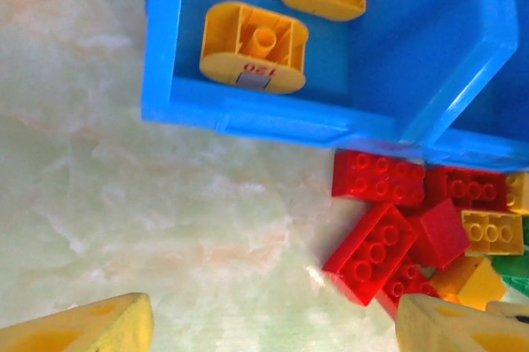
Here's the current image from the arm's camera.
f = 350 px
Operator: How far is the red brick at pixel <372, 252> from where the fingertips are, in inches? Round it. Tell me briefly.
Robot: Close to 6 inches.
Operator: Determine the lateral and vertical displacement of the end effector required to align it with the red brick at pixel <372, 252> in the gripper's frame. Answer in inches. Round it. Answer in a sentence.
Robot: You'd move 3 inches to the right and 3 inches down.
